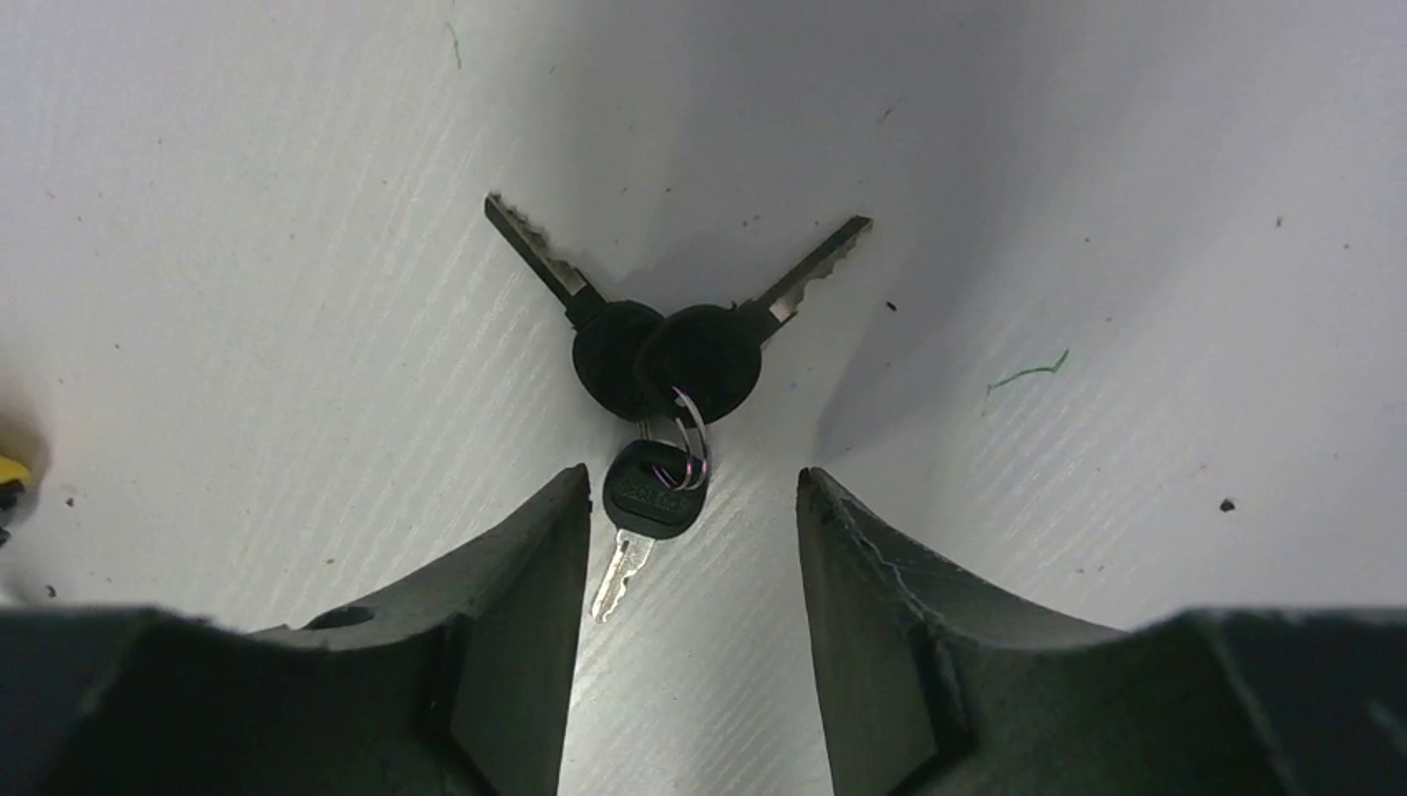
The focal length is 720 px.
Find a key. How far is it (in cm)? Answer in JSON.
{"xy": [701, 352], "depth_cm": 14.4}
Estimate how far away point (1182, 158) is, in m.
0.126
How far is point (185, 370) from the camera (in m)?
0.165
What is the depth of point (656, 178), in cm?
13.7
